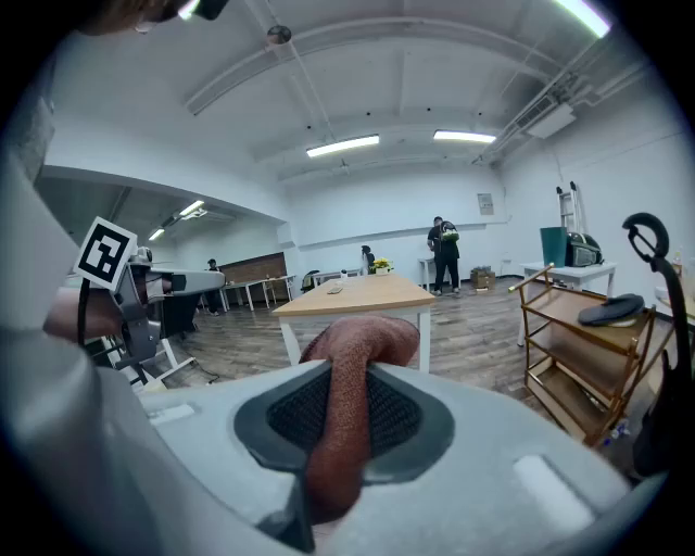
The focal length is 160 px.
Would you say pixel 225,341 or pixel 495,228 is farther from the camera?

Pixel 495,228.

How far does pixel 264,262 lie from the point of view of this shot? Round it.

~4.3 m.

I'm wondering how far pixel 224,357 is from pixel 364,224. Round it.

~3.7 m.

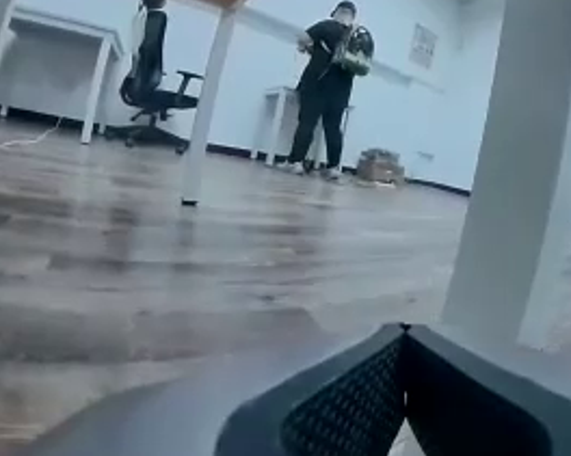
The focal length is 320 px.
Would you say pixel 191,284 or pixel 254,122 is farther from the camera?

Pixel 254,122.

How far does pixel 180,27 lie from the point of view of this shot? Round it.

~2.8 m.

I'm wondering how far pixel 379,221 is from pixel 180,27. Round it.

~2.7 m.

